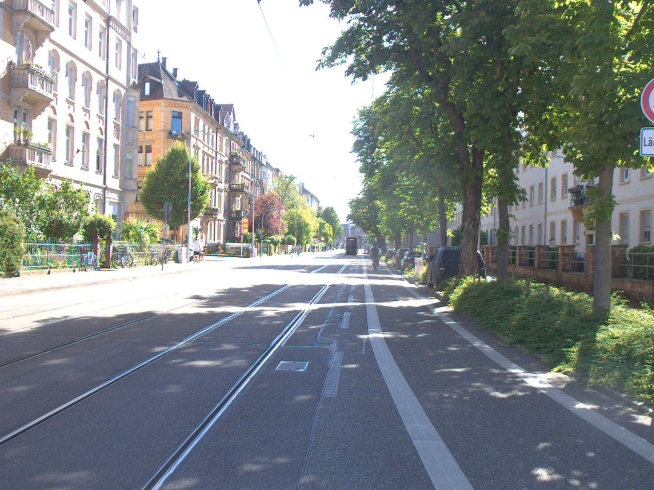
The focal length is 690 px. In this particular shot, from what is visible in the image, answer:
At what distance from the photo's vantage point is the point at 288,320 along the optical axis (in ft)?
43.7

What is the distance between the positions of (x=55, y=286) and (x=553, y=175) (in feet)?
125

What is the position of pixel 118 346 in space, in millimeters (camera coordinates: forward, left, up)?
(9705, 2967, -1369)

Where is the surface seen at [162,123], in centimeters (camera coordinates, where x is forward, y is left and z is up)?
(7100, 1710, 1201)

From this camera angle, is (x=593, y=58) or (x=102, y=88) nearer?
(x=593, y=58)

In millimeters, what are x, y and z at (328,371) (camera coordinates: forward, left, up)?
(8225, -10, -1438)

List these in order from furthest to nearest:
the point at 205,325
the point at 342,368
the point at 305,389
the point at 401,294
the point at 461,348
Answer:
the point at 401,294 > the point at 205,325 > the point at 461,348 > the point at 342,368 > the point at 305,389

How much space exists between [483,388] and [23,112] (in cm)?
3539

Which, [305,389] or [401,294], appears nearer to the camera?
[305,389]

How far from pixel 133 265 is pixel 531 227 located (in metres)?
34.4

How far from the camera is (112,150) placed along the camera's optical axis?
49702 millimetres

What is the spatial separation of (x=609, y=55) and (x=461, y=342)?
15.0 ft

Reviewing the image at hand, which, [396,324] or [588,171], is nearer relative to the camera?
[588,171]

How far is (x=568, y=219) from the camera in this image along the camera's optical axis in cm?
4604

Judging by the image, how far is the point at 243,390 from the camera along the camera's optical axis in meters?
7.05

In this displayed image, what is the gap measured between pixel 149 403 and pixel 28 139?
32.7 meters

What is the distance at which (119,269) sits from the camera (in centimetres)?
3078

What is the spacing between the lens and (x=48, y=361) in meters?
8.36

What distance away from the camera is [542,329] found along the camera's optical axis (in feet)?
35.7

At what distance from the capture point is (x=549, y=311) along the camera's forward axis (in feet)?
37.1

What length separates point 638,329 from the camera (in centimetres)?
1066

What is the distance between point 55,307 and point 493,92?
35.1 feet

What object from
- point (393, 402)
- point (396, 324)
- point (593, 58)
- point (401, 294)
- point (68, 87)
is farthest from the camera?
point (68, 87)
